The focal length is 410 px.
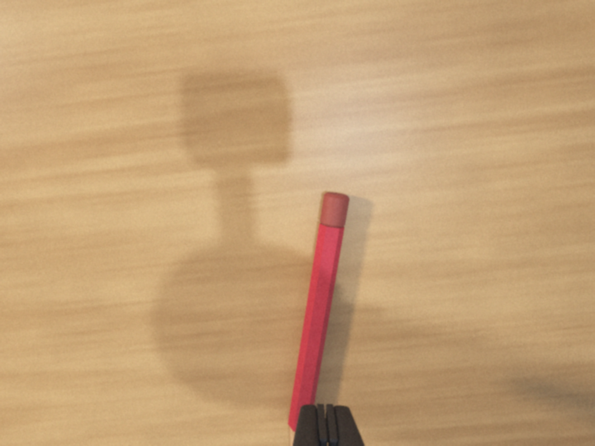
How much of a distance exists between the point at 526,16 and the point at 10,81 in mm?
198

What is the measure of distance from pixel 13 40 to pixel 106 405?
0.159m

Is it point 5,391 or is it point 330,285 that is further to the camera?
point 5,391

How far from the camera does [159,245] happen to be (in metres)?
0.174

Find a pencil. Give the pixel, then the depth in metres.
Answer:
(318, 303), 0.169 metres

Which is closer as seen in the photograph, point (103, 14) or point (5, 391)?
point (103, 14)

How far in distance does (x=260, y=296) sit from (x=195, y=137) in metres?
0.071

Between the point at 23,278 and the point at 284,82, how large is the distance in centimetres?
13.8

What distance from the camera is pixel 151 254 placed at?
175 millimetres

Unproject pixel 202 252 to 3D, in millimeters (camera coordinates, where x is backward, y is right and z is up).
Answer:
(-175, -40, -12)

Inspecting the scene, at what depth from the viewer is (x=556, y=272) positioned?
175mm

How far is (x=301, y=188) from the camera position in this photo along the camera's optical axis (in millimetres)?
169

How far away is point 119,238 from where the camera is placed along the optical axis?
174 mm

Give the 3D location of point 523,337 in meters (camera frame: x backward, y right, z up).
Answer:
(-0.182, 0.099, -0.050)

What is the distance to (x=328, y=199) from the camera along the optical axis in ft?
0.526

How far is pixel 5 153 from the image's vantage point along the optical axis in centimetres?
16.7

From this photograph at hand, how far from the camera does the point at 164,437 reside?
0.637ft
